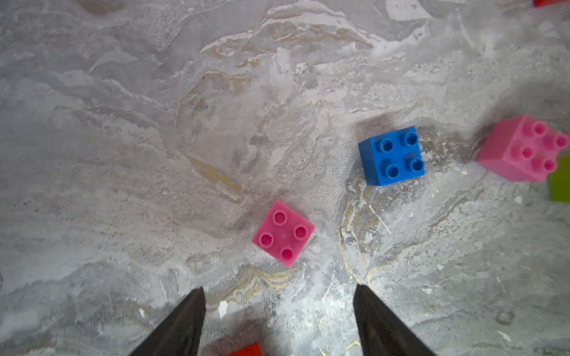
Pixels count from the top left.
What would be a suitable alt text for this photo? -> Colourful toy bricks scattered on a grey marbled surface, with dark gripper fingers at the bottom edge.
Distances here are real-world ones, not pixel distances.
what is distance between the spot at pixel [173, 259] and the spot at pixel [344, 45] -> 20 cm
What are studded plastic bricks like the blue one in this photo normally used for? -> Building toy structures
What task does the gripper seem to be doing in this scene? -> It seems to be reaching down to pick up a toy brick.
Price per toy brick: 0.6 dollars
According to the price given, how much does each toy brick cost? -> 0.6 dollars
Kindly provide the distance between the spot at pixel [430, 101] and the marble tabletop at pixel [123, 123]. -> 23 cm
